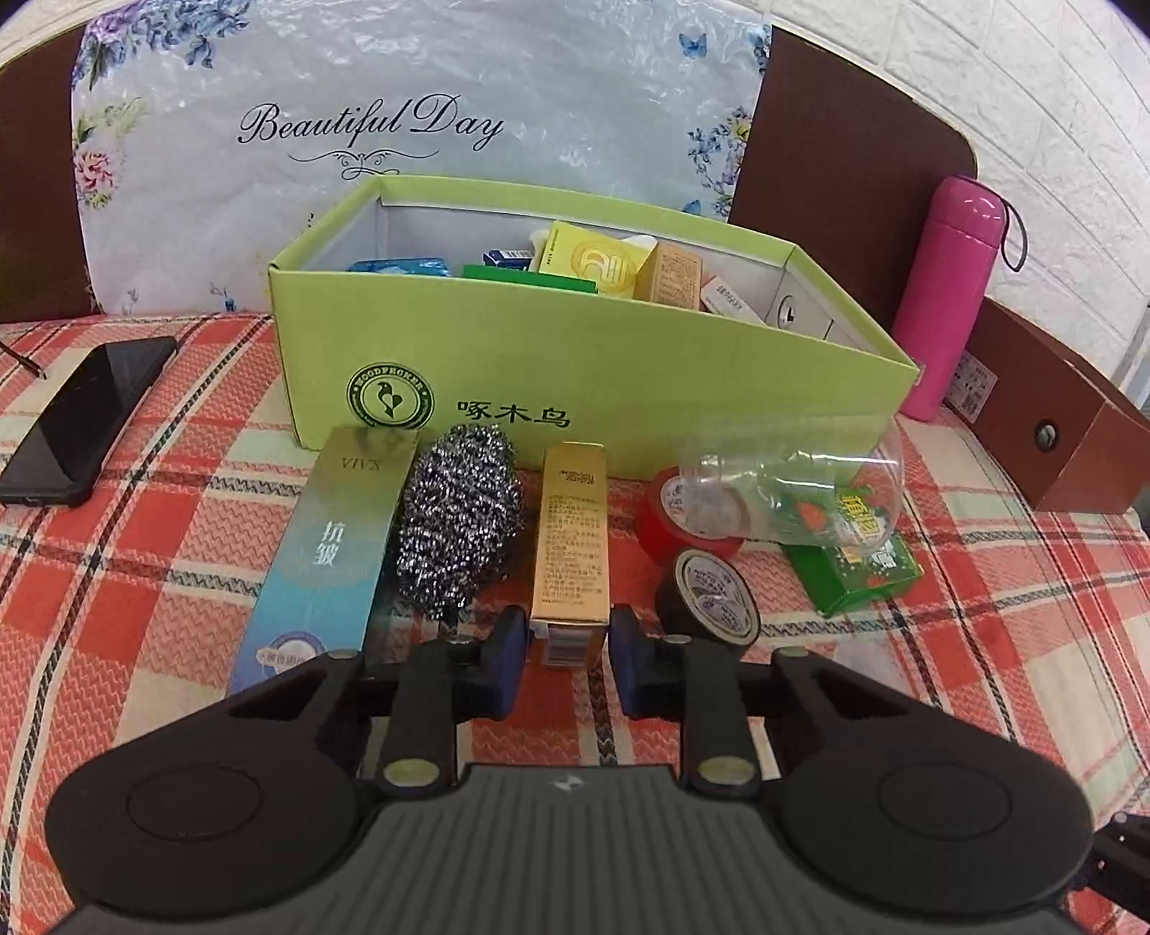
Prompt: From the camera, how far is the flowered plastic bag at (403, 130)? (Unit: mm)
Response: approximately 258 mm

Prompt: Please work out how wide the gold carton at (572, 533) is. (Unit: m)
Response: approximately 0.022 m

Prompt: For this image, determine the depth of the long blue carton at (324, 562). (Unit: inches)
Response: approximately 6.1 in

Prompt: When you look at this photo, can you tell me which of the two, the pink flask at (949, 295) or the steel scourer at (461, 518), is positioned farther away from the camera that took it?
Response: the pink flask

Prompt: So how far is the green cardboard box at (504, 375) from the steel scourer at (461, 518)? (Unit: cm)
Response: approximately 6.2 cm

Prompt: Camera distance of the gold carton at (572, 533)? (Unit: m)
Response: approximately 0.167 m

